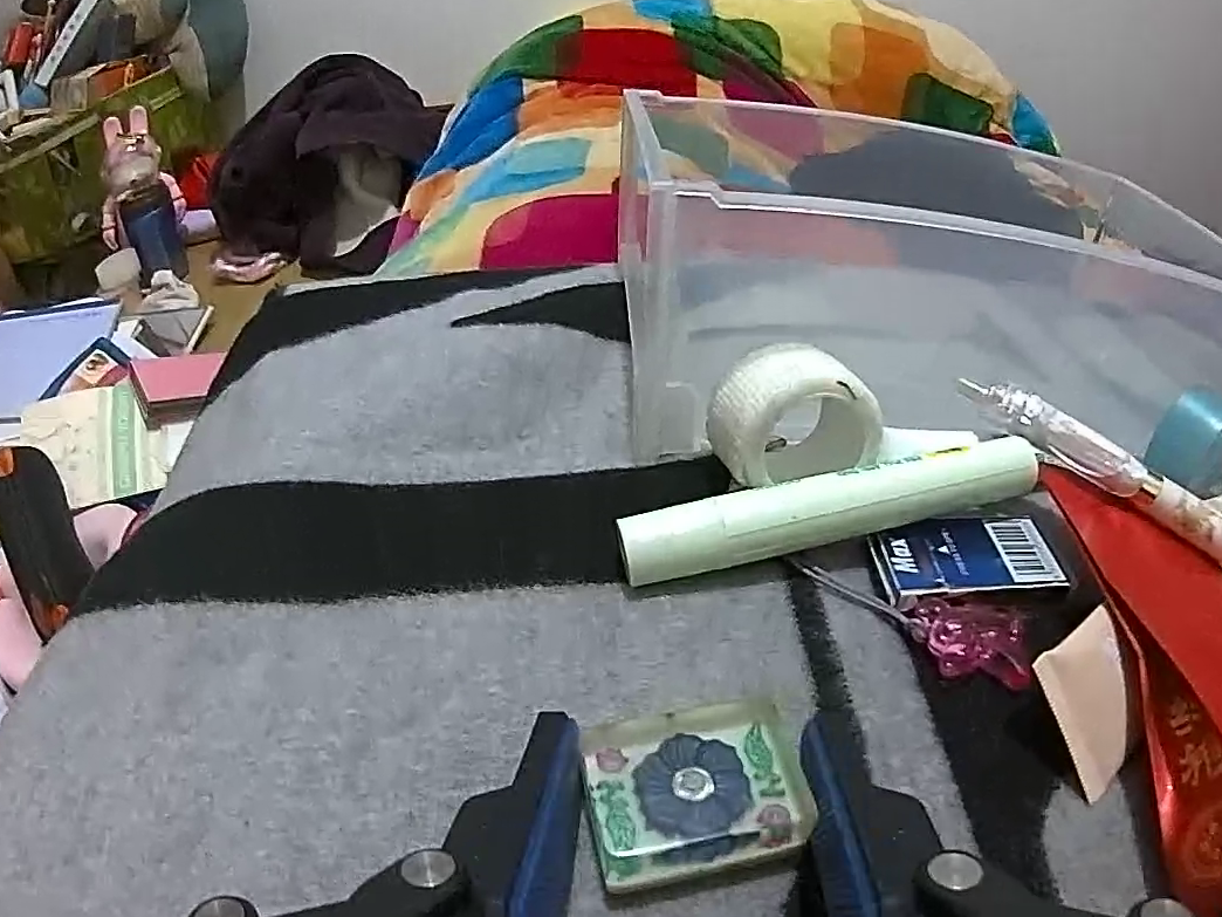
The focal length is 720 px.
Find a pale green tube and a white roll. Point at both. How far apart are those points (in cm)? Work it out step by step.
Pale green tube: at (709, 534), depth ≈ 15.5 cm
White roll: at (788, 376), depth ≈ 16.1 cm
Difference in the image plane ≈ 4.1 cm
Depth difference = 16.1 − 15.5 = 0.6 cm
Distance = √(difference in the image plane² + depth difference²) = √(4.1² + 0.6²) = 4.1 cm
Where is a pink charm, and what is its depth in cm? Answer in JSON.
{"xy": [970, 635], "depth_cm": 14.9}
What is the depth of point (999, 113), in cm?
80.9
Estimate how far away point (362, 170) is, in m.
0.742
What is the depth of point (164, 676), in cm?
12.3
